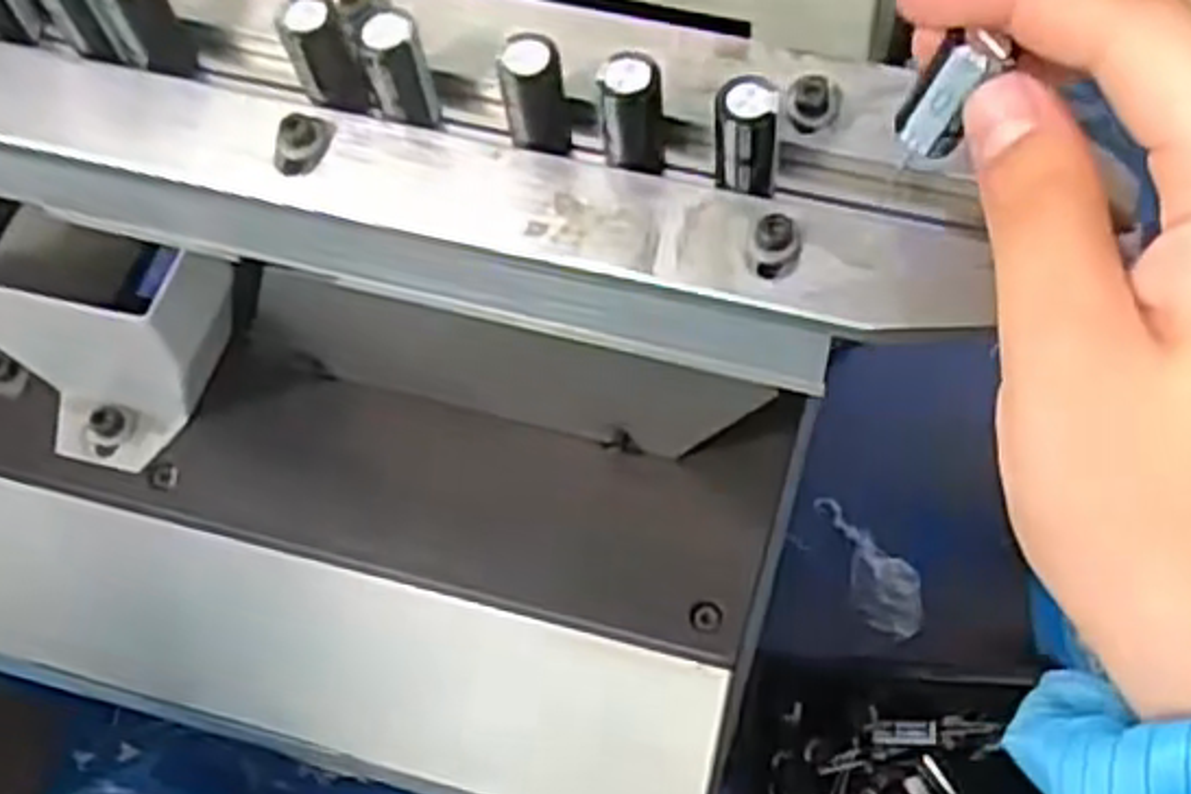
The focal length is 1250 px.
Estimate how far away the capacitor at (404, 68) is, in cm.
25.9
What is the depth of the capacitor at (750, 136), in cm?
24.8
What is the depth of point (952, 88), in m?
0.216
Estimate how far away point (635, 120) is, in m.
0.247
